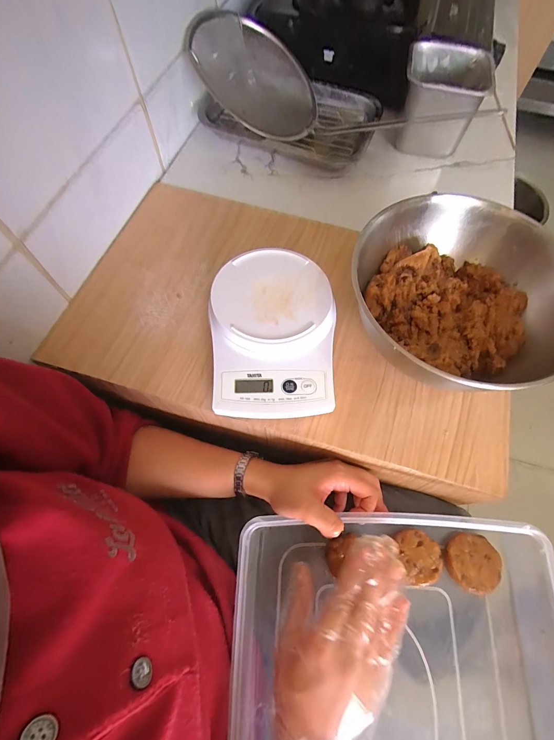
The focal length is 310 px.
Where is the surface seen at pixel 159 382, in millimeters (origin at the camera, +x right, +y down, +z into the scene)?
(-122, 16, 338)

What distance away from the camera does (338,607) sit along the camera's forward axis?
23.9 centimetres

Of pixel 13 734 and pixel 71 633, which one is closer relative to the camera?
pixel 13 734

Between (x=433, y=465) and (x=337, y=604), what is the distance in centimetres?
15.5

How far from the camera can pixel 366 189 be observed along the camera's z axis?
0.505 metres

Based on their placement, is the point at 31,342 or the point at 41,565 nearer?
the point at 41,565

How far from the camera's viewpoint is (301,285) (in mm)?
341

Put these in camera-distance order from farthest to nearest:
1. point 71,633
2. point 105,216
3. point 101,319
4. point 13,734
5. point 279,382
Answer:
point 105,216 → point 101,319 → point 279,382 → point 71,633 → point 13,734

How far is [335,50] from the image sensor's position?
515 mm

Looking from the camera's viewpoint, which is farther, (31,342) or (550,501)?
(550,501)

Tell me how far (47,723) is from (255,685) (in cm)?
24.7

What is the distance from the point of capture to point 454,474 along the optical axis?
0.291 metres

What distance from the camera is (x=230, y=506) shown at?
0.350 m

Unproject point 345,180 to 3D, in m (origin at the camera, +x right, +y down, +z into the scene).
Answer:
(0.105, -0.278, 0.495)

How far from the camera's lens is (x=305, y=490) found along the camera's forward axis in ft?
0.947

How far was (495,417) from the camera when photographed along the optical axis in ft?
1.045

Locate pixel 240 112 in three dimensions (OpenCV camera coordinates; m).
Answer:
(-0.057, -0.419, 0.568)

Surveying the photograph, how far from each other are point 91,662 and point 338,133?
63.2cm

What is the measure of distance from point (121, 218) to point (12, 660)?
0.450 m

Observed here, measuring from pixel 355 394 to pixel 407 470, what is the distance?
3.67 inches

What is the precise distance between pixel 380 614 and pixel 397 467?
0.416 feet

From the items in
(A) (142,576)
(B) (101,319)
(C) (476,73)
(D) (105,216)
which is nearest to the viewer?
(A) (142,576)

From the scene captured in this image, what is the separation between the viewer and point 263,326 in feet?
1.054
